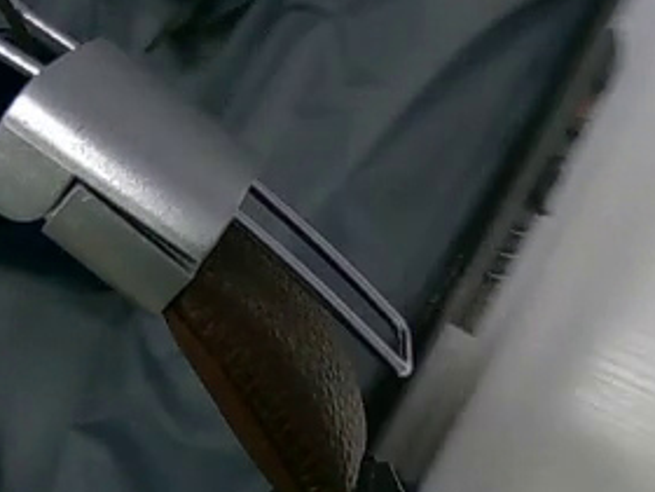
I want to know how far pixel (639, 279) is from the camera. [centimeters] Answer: 35.1cm from the camera.
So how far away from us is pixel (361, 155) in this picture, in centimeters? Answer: It's 39.0cm away.
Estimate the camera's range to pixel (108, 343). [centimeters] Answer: About 41.2cm from the camera.
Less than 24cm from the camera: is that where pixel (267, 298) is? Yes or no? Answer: Yes.
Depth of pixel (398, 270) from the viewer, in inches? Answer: The depth is 12.9in.
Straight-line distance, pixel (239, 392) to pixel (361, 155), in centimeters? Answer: approx 28.4cm
